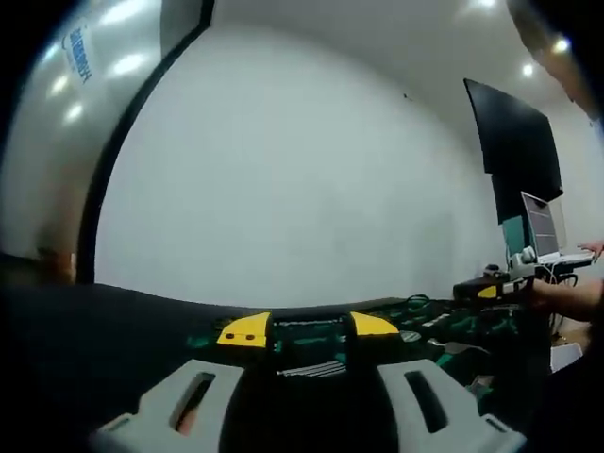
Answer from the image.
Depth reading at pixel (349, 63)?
roughly 108.1cm
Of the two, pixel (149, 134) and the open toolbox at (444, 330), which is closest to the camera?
the open toolbox at (444, 330)
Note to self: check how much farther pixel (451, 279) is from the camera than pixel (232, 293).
roughly 52.3cm
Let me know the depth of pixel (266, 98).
roughly 74.6cm
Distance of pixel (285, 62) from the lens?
roughly 84.0cm
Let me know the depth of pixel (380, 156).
roughly 96.3cm
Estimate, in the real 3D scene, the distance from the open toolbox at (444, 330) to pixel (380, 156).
roughly 93.2cm
